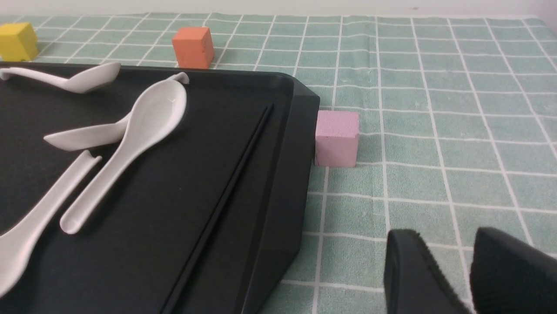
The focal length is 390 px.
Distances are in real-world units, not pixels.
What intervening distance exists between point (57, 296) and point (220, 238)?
0.357ft

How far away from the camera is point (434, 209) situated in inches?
11.42

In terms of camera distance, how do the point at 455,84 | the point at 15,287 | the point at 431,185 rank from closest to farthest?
the point at 15,287
the point at 431,185
the point at 455,84

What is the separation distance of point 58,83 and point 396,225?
1.238ft

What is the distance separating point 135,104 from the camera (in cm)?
36.0

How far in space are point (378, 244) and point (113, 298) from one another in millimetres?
176

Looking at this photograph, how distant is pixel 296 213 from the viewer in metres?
0.256

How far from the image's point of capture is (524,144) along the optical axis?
0.335 metres

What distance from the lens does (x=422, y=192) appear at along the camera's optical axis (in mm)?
303

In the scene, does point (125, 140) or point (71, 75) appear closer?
point (125, 140)

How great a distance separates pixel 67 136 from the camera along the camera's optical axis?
0.325 metres

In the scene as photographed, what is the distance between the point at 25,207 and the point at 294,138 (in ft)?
0.714

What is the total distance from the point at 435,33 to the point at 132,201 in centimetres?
40.7

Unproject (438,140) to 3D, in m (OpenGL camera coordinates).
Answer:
(0.133, 0.020, -0.345)

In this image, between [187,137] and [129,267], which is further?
[187,137]

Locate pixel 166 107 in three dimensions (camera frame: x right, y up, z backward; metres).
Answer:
(-0.113, 0.053, -0.371)

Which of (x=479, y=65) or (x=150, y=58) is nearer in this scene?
(x=479, y=65)

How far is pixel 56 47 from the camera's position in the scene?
0.528 meters

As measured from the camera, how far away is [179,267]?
0.866 feet

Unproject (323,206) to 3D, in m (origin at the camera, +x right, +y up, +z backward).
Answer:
(0.028, -0.032, -0.299)

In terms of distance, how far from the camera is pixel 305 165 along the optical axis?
0.290m

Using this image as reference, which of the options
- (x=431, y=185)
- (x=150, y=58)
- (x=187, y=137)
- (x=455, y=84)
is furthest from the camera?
(x=150, y=58)

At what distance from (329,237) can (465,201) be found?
0.348 ft
